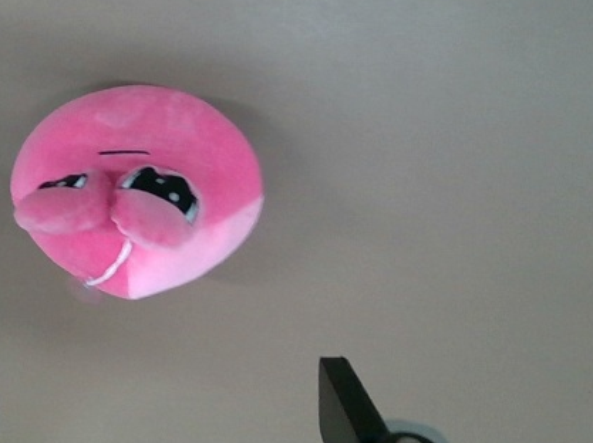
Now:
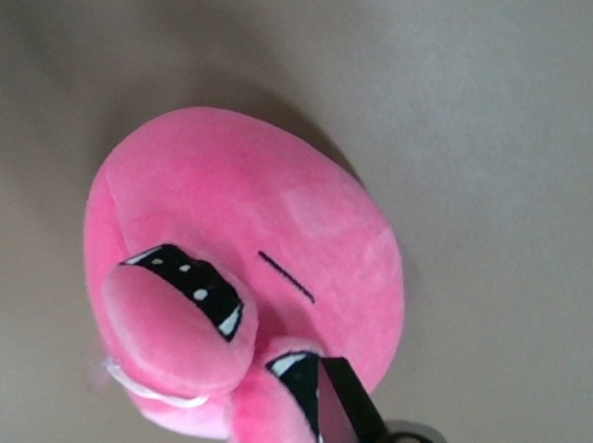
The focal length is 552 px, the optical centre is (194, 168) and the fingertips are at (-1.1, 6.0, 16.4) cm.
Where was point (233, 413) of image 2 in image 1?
[113, 216]
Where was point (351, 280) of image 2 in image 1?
[167, 129]
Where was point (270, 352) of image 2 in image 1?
[119, 181]
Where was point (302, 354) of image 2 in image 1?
[138, 171]
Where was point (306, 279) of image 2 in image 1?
[135, 146]
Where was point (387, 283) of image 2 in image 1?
[197, 118]
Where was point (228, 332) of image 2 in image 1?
[80, 185]
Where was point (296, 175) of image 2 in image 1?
[96, 106]
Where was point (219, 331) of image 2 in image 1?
[74, 187]
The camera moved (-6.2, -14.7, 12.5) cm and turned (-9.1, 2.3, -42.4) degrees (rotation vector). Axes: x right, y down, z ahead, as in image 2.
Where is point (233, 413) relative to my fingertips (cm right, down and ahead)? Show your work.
Same point in image 1: (113, 216)
Lens distortion: small
With the camera's turn undone = (113, 216) rotated by (9.1, -2.3, 42.4) degrees = (111, 60)
Disparity in y = 60 - 413 = -353 px
Pixels from centre = 60 - 168 = -108 px
Depth = (focal length * move down - pixels from centre * move ahead) / disparity = (552 * (-14.7) - (-108) * 12.5) / (-353) = (-8114.4 - (-1350)) / (-353) = -6764.4 / (-353) = 19.2 cm
Right of the camera = (x - centre x) * depth / focal length = (233 - 194) * 19.2 / 552 = 1.4 cm
Down from the camera = (y - centre y) * depth / focal length = (413 - 168) * 19.2 / 552 = 8.5 cm
From the fingertips = (right, down, depth) - fingertips = (1.4, 8.5, 19.2) - (-1.1, 6.0, 16.4) = (2.5, 2.5, 2.8) cm
Between the fingers? no
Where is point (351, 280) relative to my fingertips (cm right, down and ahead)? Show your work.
Same point in image 1: (167, 129)
Lens distortion: small
With the camera's turn undone = (167, 129) rotated by (9.1, -2.3, 42.4) degrees = (212, 31)
Disparity in y = 31 - 280 = -249 px
Pixels from centre = 31 - 168 = -137 px
Depth = (focal length * move down - pixels from centre * move ahead) / disparity = (552 * (-14.7) - (-137) * 12.5) / (-249) = (-8114.4 - (-1712.5)) / (-249) = -6401.9 / (-249) = 25.7 cm
Right of the camera = (x - centre x) * depth / focal length = (351 - 194) * 25.7 / 552 = 7.3 cm
Down from the camera = (y - centre y) * depth / focal length = (280 - 168) * 25.7 / 552 = 5.2 cm
From the fingertips = (right, down, depth) - fingertips = (7.3, 5.2, 25.7) - (-1.1, 6.0, 16.4) = (8.4, -0.8, 9.3) cm
Between the fingers? no
